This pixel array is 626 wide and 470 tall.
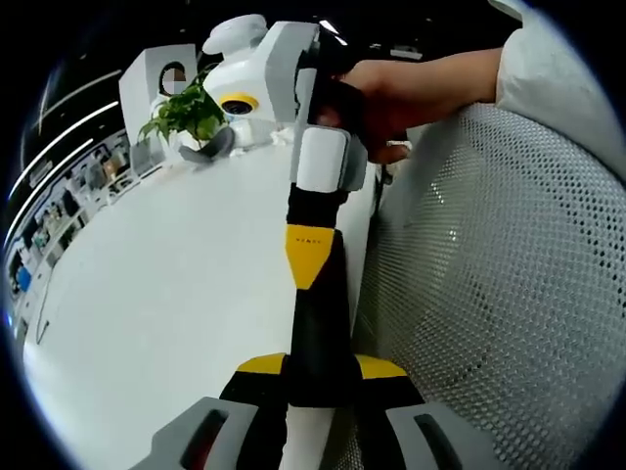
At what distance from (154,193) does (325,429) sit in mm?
635

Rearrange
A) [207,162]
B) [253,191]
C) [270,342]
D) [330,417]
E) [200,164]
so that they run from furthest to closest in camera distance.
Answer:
1. [200,164]
2. [207,162]
3. [253,191]
4. [270,342]
5. [330,417]

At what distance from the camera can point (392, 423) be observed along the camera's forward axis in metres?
0.047

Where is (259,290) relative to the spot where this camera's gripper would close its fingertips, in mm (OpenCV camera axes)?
(-52, -19, 44)

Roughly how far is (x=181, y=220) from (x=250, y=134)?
0.381 m

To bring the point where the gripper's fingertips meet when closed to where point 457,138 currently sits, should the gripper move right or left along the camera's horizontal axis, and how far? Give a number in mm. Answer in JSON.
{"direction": "right", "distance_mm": 101}

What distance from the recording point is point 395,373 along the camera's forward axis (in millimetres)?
80

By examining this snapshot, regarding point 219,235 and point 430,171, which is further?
point 219,235

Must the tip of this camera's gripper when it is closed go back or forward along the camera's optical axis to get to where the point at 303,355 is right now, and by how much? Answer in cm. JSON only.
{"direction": "back", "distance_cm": 2.0}

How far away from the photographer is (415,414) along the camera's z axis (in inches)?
1.95

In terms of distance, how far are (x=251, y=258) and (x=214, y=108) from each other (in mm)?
558

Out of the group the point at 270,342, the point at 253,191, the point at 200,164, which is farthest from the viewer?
the point at 200,164

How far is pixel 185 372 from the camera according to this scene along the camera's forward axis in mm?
112

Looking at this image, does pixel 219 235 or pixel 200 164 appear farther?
pixel 200 164

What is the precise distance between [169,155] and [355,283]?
0.958m

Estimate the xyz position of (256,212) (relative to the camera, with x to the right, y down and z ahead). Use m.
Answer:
(-0.088, -0.052, 0.258)

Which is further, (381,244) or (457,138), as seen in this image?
(381,244)

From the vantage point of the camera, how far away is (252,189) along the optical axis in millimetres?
314

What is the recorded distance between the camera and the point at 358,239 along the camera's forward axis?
0.207 m

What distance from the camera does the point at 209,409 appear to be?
4.8 cm

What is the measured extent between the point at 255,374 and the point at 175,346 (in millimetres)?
108

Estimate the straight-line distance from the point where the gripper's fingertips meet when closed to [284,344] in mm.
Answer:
30

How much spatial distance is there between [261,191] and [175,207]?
0.610ft

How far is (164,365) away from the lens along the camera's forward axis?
4.45 inches

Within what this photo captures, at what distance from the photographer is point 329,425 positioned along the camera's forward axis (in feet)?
0.297

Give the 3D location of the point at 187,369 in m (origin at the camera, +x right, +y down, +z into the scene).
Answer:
(-0.105, 0.090, 0.114)

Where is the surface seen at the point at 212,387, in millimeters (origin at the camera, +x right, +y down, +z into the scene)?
(-78, 94, 107)
